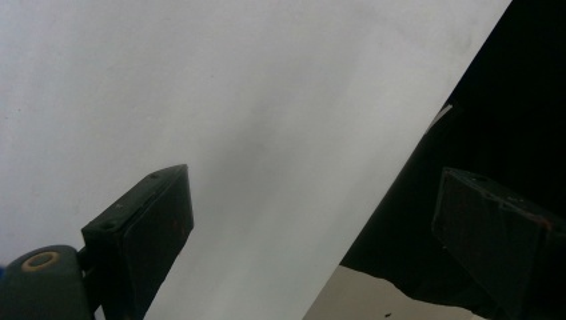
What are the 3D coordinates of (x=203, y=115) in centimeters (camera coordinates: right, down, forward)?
(-5.1, -2.9, 18.7)

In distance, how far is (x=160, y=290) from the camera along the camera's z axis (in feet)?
0.737

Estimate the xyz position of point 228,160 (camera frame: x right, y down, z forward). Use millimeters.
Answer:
(-38, 0, 202)

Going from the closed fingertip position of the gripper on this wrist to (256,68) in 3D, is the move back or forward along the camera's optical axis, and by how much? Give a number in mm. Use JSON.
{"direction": "forward", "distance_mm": 71}

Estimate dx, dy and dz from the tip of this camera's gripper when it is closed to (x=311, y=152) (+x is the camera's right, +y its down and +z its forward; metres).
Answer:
(0.011, -0.013, 0.101)

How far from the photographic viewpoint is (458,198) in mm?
83

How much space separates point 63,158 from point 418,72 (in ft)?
0.804

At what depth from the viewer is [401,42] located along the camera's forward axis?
202mm

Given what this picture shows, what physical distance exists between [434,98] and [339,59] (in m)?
0.085

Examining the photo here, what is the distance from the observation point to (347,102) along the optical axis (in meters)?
0.208

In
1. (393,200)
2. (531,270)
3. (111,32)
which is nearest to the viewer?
(531,270)

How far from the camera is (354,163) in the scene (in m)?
0.226

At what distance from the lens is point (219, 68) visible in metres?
0.180

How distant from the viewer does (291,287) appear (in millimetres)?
256

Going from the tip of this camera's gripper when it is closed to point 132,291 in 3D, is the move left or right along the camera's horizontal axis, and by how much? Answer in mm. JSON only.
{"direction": "left", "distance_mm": 43}

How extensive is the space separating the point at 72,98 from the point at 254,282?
18.7 cm

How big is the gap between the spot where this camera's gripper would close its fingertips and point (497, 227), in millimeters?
62

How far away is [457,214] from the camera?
8.4 cm

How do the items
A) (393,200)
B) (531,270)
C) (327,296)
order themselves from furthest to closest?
(327,296) > (393,200) > (531,270)

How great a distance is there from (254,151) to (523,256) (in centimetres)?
16.1

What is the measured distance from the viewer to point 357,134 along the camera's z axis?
218 millimetres

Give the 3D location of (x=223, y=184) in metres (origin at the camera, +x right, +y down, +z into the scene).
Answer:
(-0.043, 0.017, 0.207)

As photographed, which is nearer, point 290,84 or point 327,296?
point 290,84

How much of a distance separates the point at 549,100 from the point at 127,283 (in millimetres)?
435

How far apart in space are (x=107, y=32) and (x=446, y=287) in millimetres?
486

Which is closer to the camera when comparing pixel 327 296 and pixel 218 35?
pixel 218 35

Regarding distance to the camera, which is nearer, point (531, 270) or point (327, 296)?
point (531, 270)
